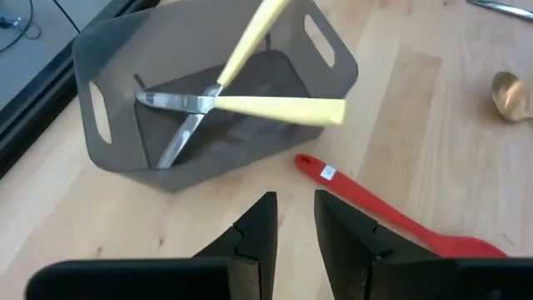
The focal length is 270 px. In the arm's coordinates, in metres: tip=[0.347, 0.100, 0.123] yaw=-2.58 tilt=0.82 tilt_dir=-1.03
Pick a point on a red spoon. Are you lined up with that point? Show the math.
Red spoon: at (458, 247)
Going straight down, the gripper lands at: (278, 245)
Gap right in the picture ≈ 0.141 m
Gap up in the picture ≈ -0.003 m
Picture right, in the arm's axes = (cos(yaw), sin(yaw)) = (cos(-2.58), sin(-2.58)) = (-0.846, -0.533)
Picture up, in the arm's axes = (-sin(yaw), cos(yaw)) = (0.533, -0.846)
Move = gap right × picture right + gap up × picture up = 0.141 × (-0.846, -0.533) + (-0.003) × (0.533, -0.846) = (-0.121, -0.073) m
Goal = tip + move = (0.347, 0.100) + (-0.121, -0.073) = (0.226, 0.027) m
Length of the move = √((-0.121)² + (-0.073)²) = 0.141 m
Lined up (within 0.02 m)? 0.141 ≥ 0.02, so no
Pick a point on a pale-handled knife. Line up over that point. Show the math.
Pale-handled knife: at (313, 112)
Going straight down, the gripper lands at: (278, 245)
Gap right in the picture ≈ 0.023 m
Gap up in the picture ≈ 0.079 m
Picture right, in the arm's axes = (cos(yaw), sin(yaw)) = (cos(-2.58), sin(-2.58)) = (-0.846, -0.533)
Picture up, in the arm's axes = (-sin(yaw), cos(yaw)) = (0.533, -0.846)
Move = gap right × picture right + gap up × picture up = 0.023 × (-0.846, -0.533) + 0.079 × (0.533, -0.846) = (0.023, -0.079) m
Goal = tip + move = (0.347, 0.100) + (0.023, -0.079) = (0.370, 0.021) m
Length of the move = √(0.023² + (-0.079)²) = 0.082 m
Lined up already (within 0.02 m)? 0.082 ≥ 0.02, so no
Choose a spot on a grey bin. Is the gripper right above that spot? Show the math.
Grey bin: at (160, 49)
Going straight down, the gripper lands at: (278, 245)
Gap right in the picture ≈ -0.114 m
Gap up in the picture ≈ 0.175 m
Picture right, in the arm's axes = (cos(yaw), sin(yaw)) = (cos(-2.58), sin(-2.58)) = (-0.846, -0.533)
Picture up, in the arm's axes = (-sin(yaw), cos(yaw)) = (0.533, -0.846)
Move = gap right × picture right + gap up × picture up = -0.114 × (-0.846, -0.533) + 0.175 × (0.533, -0.846) = (0.190, -0.087) m
Goal = tip + move = (0.347, 0.100) + (0.190, -0.087) = (0.537, 0.013) m
Length of the move = √(0.190² + (-0.087)²) = 0.209 m
Lined up (within 0.02 m)? 0.209 ≥ 0.02, so no
